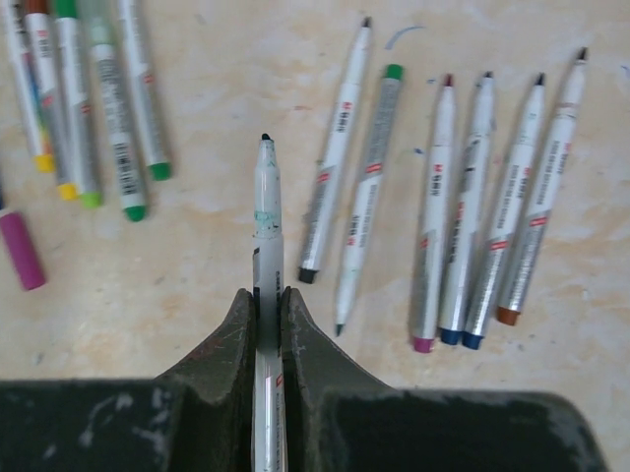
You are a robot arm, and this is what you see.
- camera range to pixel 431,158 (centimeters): 21.0
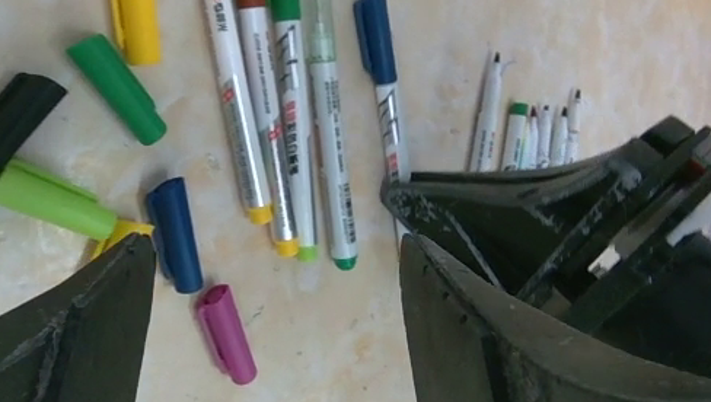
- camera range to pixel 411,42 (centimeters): 31.3
